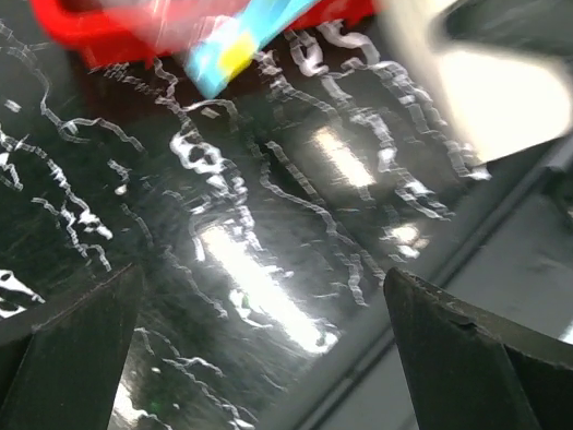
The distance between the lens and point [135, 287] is 13.7 cm.
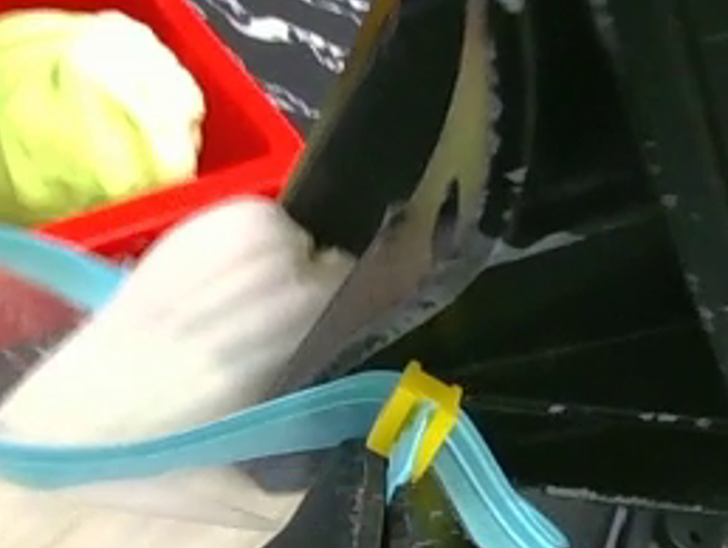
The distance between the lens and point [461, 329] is 13.7 cm.
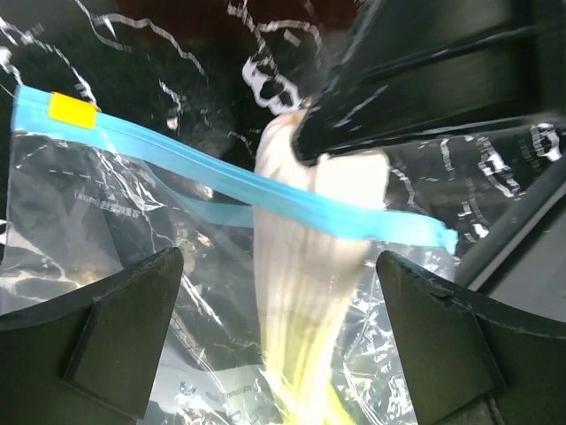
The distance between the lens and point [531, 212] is 28.9 cm.
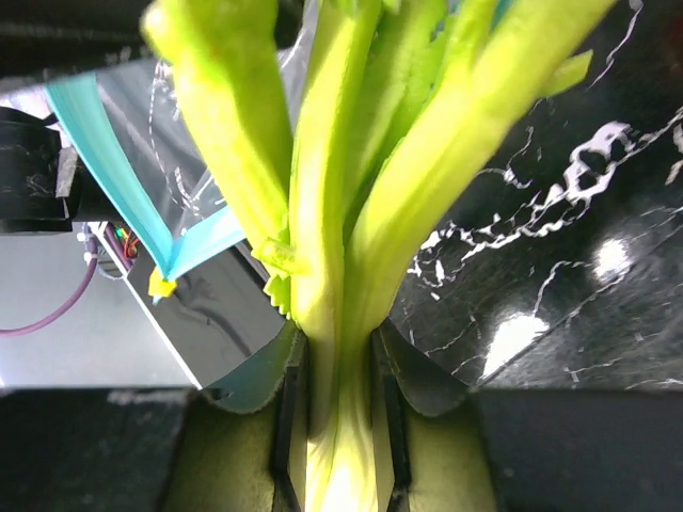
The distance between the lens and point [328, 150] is 8.9 cm.
